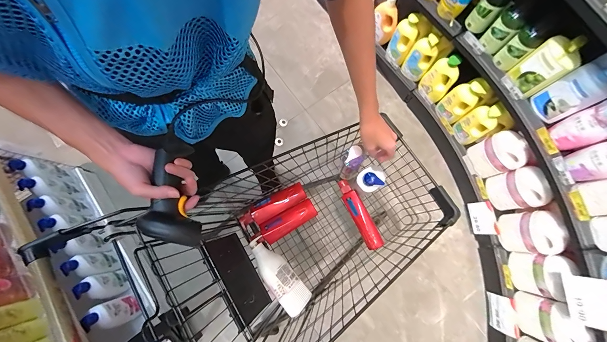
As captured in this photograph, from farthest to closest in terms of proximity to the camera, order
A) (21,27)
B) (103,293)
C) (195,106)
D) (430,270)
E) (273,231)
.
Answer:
1. (430,270)
2. (103,293)
3. (273,231)
4. (195,106)
5. (21,27)

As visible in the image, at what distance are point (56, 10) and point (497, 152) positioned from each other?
4.186ft

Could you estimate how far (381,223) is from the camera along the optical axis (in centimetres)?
87.5

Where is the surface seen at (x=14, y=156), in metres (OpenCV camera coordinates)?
(-1.137, -0.059, 1.027)

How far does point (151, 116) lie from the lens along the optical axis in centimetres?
41.6

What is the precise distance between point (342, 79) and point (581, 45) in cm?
97.7

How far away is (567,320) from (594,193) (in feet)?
1.393

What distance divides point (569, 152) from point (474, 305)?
0.778 metres

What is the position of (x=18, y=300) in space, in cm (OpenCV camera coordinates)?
(-81.8, 37.2, 74.9)

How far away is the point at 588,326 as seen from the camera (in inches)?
31.28

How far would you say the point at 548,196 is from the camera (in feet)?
3.028

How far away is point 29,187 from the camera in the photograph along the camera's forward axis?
100.9 cm

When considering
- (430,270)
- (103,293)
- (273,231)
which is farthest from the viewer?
(430,270)

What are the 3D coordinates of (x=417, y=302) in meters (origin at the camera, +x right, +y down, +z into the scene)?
(0.519, 0.598, 1.191)

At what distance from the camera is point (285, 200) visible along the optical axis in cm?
85.6

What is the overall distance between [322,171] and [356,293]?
2.087 ft

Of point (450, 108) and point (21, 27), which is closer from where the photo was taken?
point (21, 27)

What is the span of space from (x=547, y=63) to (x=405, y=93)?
0.631m

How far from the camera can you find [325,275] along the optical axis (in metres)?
0.850

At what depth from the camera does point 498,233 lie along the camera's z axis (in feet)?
3.705

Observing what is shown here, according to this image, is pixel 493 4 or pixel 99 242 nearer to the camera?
pixel 493 4

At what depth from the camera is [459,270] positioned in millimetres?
1248

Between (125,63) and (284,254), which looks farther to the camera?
(284,254)
